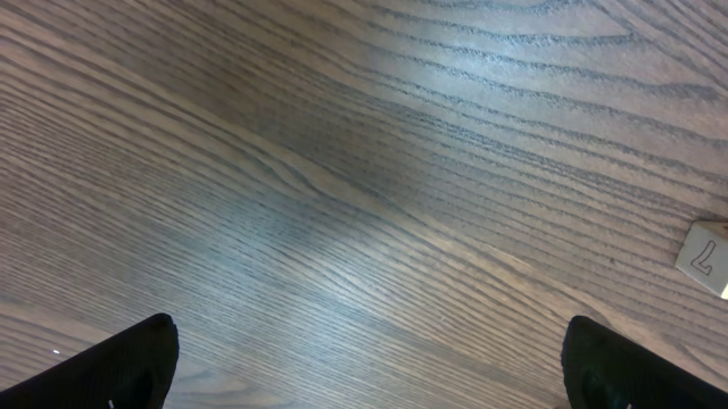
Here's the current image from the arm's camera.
the red drawing at column 703, row 267 along-axis offset from the gripper tips: 87mm
sideways offset of the red drawing at column 703, row 267 from fingertips: Right: 177mm
